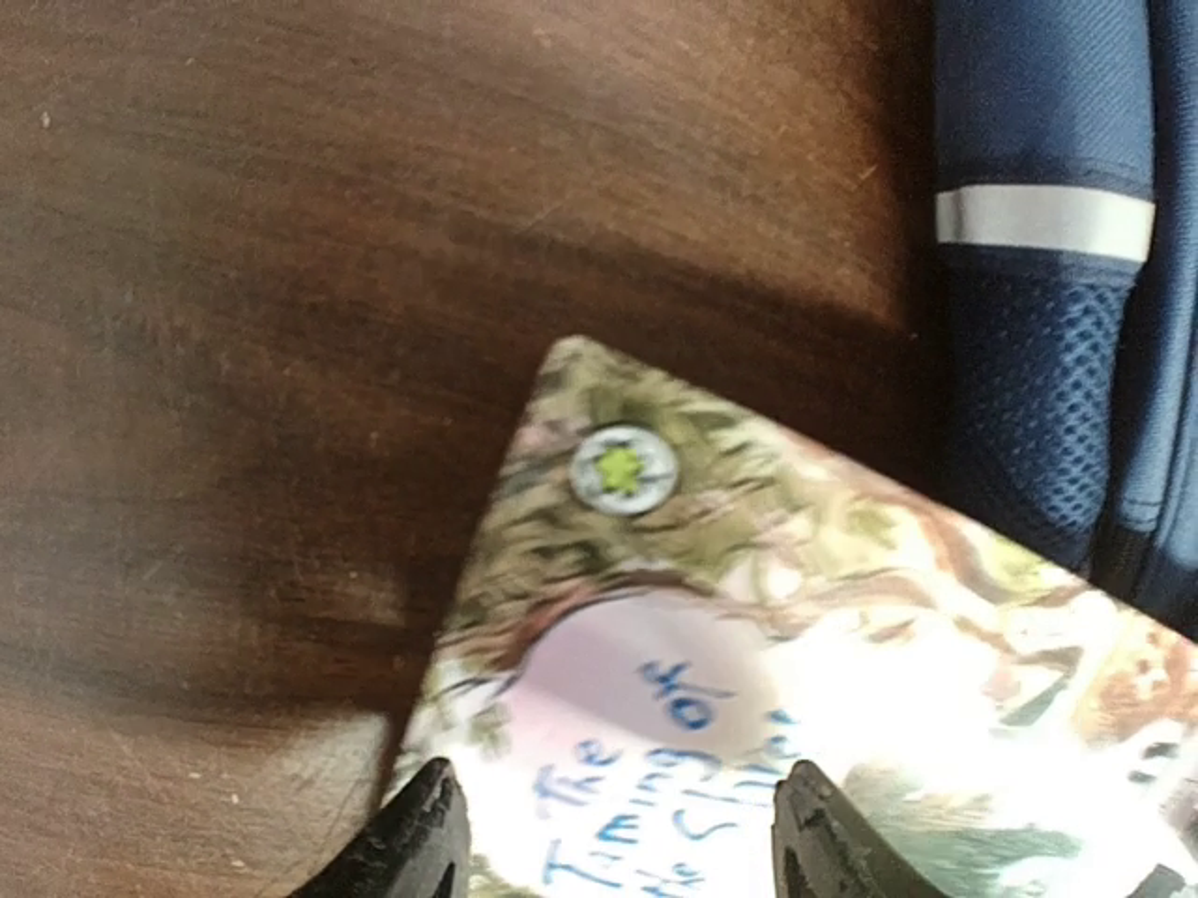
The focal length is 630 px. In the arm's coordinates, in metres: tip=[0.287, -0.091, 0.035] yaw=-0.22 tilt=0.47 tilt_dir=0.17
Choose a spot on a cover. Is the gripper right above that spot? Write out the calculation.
Cover: pixel (704, 603)
Where the gripper would land: (621, 794)
Gap right in the image ~ 0.014 m
Gap up in the image ~ 0.033 m
Image right, in the arm's axes = (cos(yaw), sin(yaw)) = (cos(-0.22), sin(-0.22)) = (0.976, -0.218)
Image up, in the arm's axes = (-sin(yaw), cos(yaw)) = (0.218, 0.976)
Move = gap right * image right + gap up * image up = 0.014 * (0.976, -0.218) + 0.033 * (0.218, 0.976) = (0.021, 0.029) m
Target = tip + move = (0.287, -0.091) + (0.021, 0.029) = (0.308, -0.062) m
Length of the move = sqrt(0.021**2 + 0.029**2) = 0.036 m
Lined up (within 0.02 m)? 0.036 >= 0.02, so no
